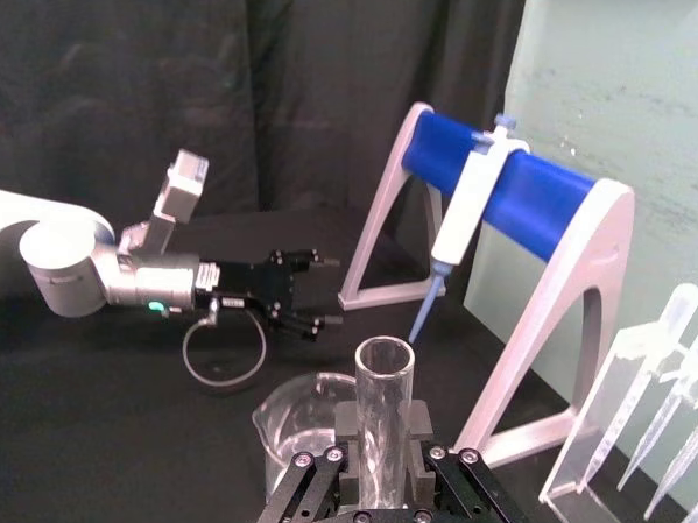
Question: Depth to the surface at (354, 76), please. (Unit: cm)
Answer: 83.5 centimetres

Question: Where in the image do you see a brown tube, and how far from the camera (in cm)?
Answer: I can't answer that: there isn't a brown tube in the photo.

